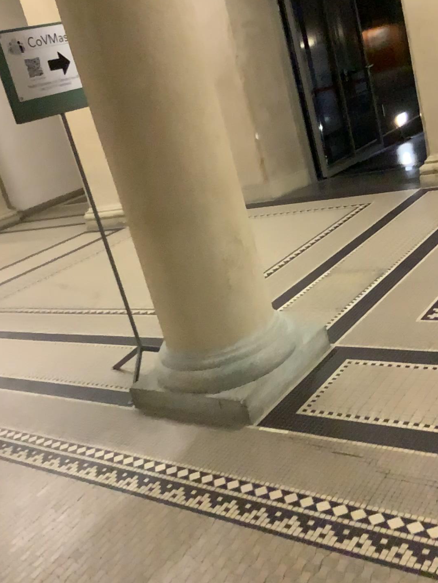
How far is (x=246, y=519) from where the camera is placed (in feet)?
7.16

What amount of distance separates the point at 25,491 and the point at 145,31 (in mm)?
1915

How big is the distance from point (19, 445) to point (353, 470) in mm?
1675

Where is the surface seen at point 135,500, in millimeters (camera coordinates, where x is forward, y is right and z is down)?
(2462, -309, 779)

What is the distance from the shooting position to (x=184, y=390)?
2.95 metres

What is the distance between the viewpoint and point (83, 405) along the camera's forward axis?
11.2 feet

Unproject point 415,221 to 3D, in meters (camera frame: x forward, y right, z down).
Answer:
(4.92, 1.48, -0.53)

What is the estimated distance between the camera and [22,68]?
299 centimetres

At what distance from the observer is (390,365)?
2.89 m

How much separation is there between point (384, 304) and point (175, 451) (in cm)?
148

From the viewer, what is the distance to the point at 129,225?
9.26 ft

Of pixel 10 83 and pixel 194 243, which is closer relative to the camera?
pixel 194 243

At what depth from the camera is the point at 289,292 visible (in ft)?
13.6

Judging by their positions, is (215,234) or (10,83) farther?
(10,83)

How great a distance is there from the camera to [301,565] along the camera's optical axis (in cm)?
192

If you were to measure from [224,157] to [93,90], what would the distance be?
0.61m

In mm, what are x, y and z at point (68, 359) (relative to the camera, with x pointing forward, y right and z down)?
(4105, -938, 425)

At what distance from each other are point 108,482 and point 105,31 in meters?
1.76

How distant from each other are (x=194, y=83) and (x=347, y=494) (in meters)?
1.66

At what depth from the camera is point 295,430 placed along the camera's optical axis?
2626 mm
